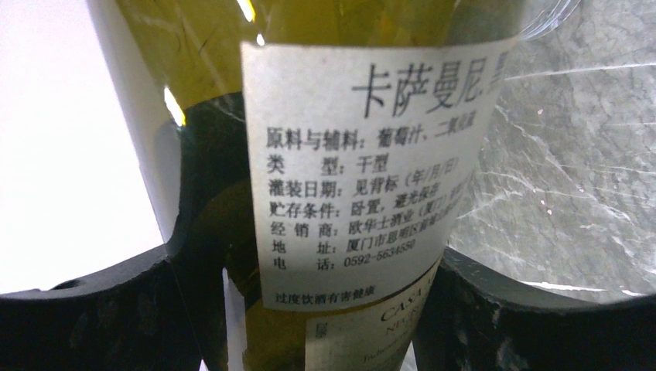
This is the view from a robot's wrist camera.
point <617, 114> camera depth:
25.1 cm
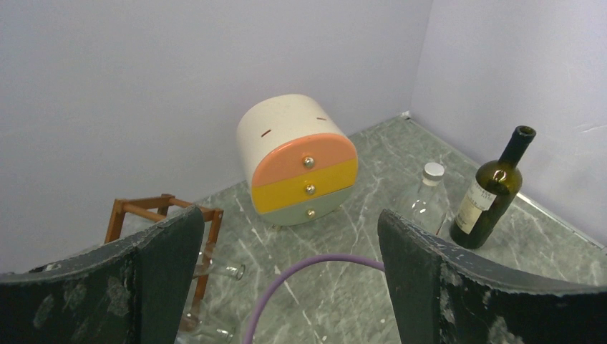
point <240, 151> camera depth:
66.7 cm
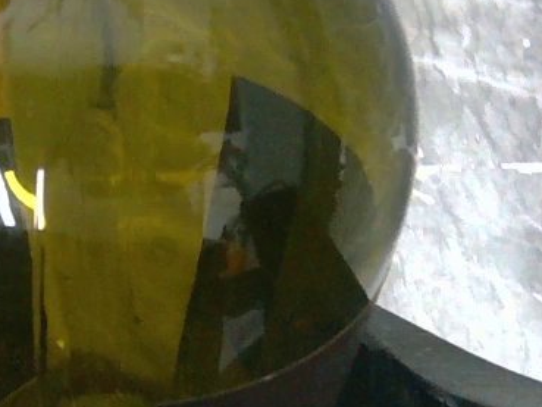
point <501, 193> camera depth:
25.7 cm
